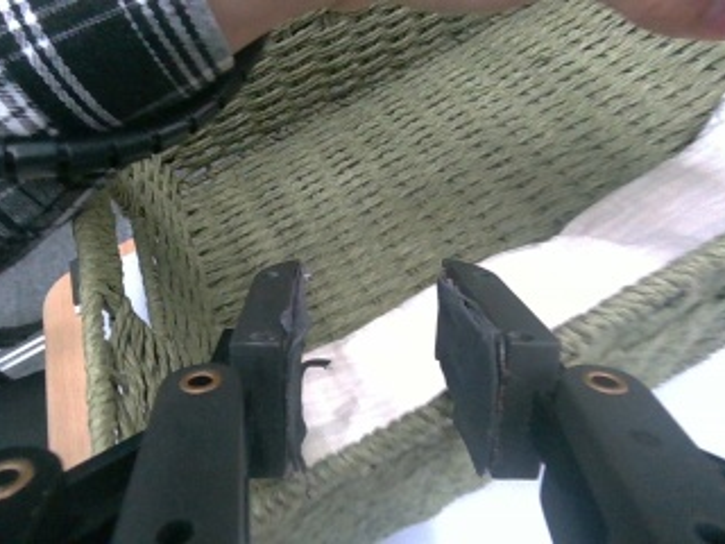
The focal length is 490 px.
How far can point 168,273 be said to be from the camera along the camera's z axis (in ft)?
0.773

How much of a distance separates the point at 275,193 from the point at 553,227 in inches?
6.57

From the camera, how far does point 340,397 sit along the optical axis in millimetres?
205

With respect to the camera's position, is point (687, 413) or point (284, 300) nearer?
point (284, 300)

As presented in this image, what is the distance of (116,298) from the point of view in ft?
0.527

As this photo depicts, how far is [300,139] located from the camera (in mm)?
339

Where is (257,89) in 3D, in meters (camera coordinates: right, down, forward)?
(-0.068, -0.117, 0.311)

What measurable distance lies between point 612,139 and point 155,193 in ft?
0.848

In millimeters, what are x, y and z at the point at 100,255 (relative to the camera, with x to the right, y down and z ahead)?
(-91, -6, 166)

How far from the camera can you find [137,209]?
23.8cm

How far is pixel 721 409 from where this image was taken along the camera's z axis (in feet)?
0.659

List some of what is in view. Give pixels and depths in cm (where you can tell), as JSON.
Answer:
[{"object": "ribbed black cable", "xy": [21, 155]}, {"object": "plaid sleeve", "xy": [21, 69], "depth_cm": 11.7}, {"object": "cloth", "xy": [619, 227], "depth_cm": 22.4}]

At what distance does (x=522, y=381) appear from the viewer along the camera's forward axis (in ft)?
0.243

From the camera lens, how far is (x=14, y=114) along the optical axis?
0.122m

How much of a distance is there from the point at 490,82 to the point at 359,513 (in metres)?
0.285

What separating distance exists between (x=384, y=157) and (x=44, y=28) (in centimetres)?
21.8

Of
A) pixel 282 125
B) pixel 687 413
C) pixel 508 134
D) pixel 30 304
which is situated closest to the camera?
pixel 687 413

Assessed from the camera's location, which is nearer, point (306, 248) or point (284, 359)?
point (284, 359)
